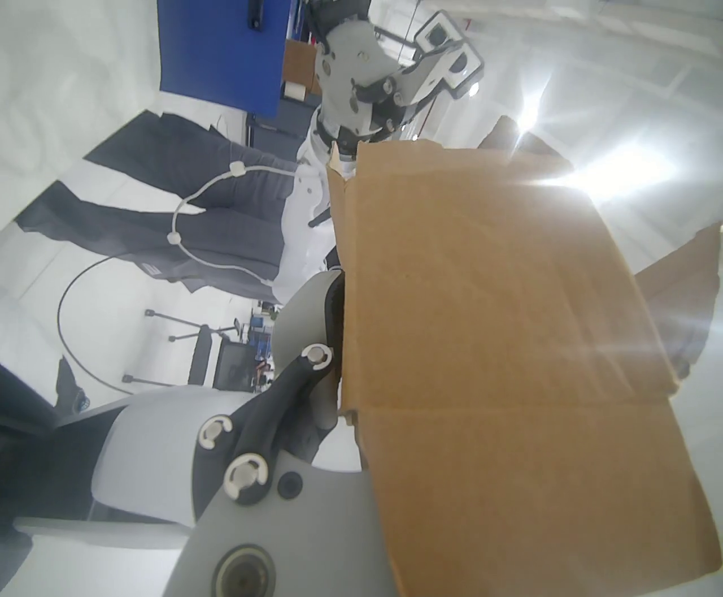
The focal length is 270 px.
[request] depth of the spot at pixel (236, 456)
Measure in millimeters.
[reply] 63 mm.
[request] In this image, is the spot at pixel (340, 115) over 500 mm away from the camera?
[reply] No.
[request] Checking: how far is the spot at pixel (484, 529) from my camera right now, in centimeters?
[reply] 5.2 cm.
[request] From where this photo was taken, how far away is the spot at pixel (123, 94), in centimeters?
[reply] 31.9 cm.
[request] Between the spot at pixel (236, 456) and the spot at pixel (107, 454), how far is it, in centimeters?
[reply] 47.4 cm.
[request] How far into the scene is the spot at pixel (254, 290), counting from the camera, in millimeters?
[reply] 755 mm.
